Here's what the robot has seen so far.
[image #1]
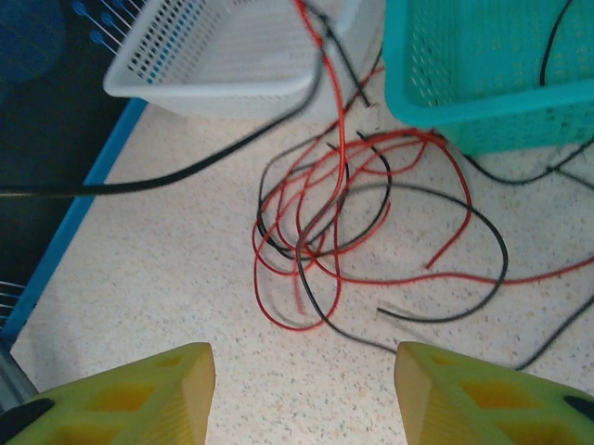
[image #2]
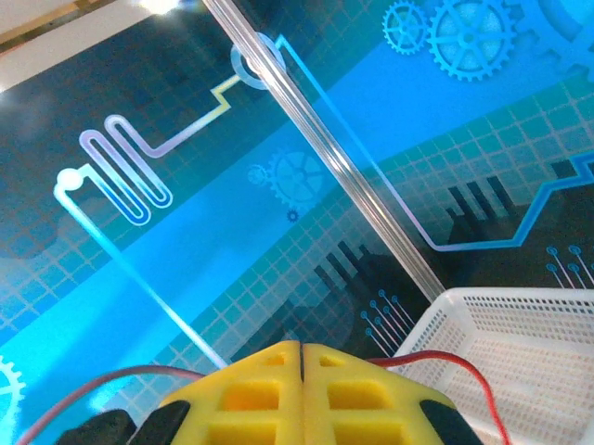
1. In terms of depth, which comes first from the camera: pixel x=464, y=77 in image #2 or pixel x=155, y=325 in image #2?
pixel x=464, y=77 in image #2
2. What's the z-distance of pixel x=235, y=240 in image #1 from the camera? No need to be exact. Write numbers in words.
forty-one centimetres
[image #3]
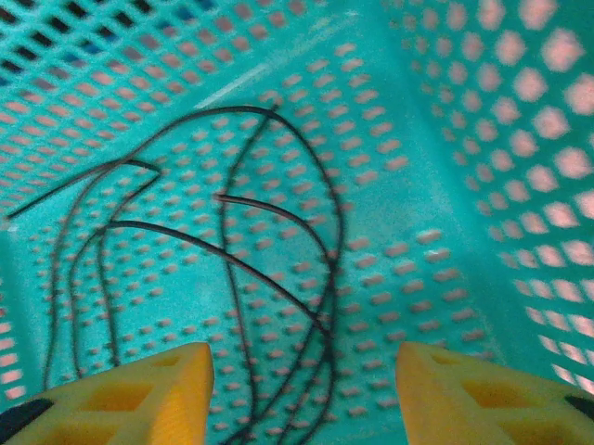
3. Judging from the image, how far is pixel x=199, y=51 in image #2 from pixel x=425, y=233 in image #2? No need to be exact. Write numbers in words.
sixty-five centimetres
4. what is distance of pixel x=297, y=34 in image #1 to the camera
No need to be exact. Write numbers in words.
forty-eight centimetres
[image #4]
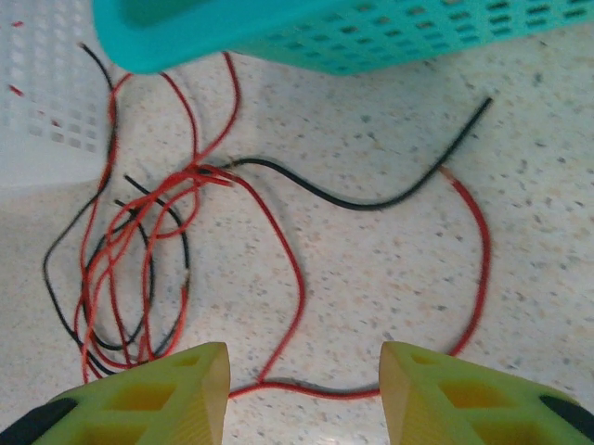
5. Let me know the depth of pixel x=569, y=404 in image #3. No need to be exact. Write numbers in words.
six centimetres
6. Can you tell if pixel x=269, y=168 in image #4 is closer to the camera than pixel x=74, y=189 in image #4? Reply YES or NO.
YES
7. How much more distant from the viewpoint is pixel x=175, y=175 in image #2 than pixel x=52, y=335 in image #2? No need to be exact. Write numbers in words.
eleven centimetres
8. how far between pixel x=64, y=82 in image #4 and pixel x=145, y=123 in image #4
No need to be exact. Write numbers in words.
six centimetres
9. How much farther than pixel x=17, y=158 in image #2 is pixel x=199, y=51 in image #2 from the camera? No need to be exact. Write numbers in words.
fifteen centimetres
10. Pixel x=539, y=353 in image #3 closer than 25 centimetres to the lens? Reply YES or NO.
YES
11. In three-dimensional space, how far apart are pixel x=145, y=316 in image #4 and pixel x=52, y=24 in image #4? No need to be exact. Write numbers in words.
twenty-one centimetres
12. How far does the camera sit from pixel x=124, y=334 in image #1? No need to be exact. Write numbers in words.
forty-four centimetres
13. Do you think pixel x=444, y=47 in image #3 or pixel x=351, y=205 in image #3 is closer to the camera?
pixel x=444, y=47 in image #3
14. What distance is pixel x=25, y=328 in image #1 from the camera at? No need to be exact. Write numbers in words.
fifty-five centimetres
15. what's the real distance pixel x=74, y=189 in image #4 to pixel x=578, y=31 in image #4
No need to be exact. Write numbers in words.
thirty-six centimetres
